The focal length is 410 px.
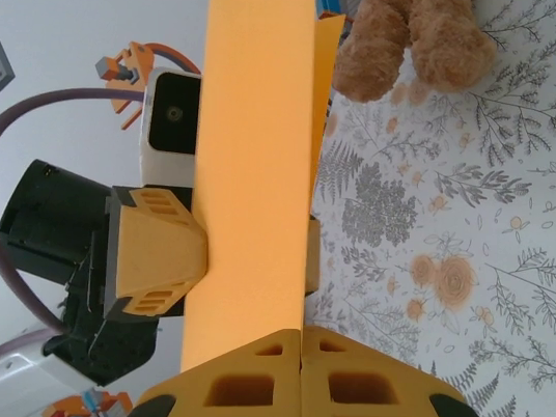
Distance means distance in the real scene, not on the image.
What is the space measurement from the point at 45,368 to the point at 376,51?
14.68 inches

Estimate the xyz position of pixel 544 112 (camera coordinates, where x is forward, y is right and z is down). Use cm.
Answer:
(29.7, 20.2, -7.3)

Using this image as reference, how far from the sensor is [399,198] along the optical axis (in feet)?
1.47

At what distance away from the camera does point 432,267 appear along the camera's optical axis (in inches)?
15.00

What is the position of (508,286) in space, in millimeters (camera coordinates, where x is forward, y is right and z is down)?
(300, 174, 59)

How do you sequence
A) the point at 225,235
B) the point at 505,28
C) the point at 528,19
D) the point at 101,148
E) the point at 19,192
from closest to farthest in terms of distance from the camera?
1. the point at 225,235
2. the point at 19,192
3. the point at 528,19
4. the point at 505,28
5. the point at 101,148

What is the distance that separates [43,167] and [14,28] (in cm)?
46.6

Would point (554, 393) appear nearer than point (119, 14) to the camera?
Yes

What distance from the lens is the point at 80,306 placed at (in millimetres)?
286

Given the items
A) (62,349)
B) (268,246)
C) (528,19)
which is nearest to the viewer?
(268,246)

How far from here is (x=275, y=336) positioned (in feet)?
0.28

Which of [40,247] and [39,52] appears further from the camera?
[39,52]

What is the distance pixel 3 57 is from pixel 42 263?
48.1 cm

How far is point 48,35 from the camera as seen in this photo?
0.60 metres

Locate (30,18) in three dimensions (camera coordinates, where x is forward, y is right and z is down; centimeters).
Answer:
(59.3, -35.4, -27.3)

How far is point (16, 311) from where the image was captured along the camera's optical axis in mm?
661

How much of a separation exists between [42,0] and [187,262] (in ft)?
2.05

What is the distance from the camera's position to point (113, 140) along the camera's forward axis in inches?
26.20

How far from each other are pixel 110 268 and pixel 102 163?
0.56 metres

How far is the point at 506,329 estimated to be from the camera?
29.5cm

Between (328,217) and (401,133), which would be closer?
(401,133)

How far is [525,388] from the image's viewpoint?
274mm

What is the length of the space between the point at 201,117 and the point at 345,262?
408mm
